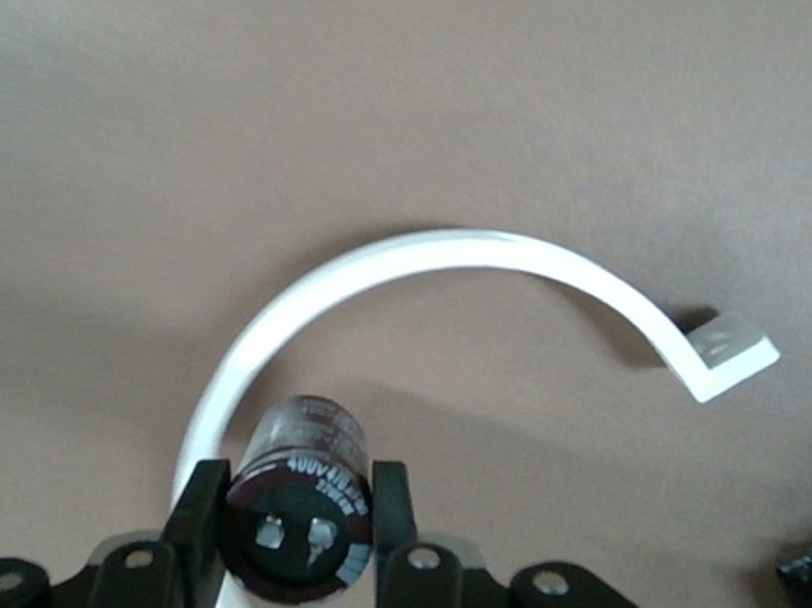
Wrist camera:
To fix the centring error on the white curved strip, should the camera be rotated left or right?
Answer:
Right
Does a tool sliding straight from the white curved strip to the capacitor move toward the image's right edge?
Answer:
No
